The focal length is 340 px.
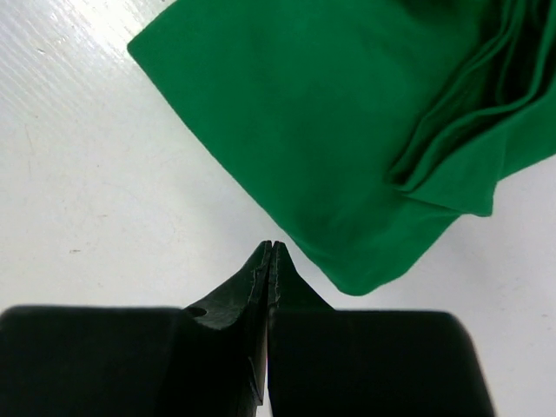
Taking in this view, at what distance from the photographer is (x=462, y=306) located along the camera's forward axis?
0.274 metres

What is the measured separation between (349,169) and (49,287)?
215mm

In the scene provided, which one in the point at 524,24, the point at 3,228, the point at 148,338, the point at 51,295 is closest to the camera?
the point at 148,338

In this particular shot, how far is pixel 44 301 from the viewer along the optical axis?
23.7 cm

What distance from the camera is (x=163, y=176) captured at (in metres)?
0.197

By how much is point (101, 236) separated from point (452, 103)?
0.215 metres

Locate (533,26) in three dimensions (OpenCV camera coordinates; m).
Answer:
(0.113, -0.082, 0.154)

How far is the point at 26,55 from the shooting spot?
0.160 meters

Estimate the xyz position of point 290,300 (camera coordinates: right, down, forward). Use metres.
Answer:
(0.001, 0.023, 0.084)

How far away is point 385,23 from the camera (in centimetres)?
15.2

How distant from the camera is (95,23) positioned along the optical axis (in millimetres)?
156

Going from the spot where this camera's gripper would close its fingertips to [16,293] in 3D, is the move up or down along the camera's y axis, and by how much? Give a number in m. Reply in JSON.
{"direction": "down", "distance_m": 0.041}

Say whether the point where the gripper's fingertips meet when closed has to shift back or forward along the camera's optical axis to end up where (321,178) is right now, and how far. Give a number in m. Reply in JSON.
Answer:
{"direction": "forward", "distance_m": 0.034}

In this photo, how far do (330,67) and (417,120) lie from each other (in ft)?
0.172

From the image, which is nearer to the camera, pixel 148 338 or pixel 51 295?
pixel 148 338

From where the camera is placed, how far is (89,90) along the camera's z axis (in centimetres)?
17.0

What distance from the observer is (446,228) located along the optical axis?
0.214m

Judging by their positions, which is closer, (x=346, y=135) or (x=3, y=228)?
(x=346, y=135)

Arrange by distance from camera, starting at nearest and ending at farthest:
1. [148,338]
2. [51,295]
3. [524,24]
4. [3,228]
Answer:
1. [148,338]
2. [524,24]
3. [3,228]
4. [51,295]

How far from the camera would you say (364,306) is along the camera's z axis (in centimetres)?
26.3

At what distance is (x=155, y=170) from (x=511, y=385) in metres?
0.393

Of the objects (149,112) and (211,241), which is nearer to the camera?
(149,112)

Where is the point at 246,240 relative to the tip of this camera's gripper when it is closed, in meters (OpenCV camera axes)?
(-0.020, 0.003, 0.074)

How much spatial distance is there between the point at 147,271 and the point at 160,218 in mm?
45

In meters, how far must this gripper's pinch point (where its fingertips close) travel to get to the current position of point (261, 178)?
0.048

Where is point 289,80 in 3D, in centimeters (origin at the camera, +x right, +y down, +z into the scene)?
(0.2, -5.9, 15.9)

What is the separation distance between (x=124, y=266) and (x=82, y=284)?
3.5cm
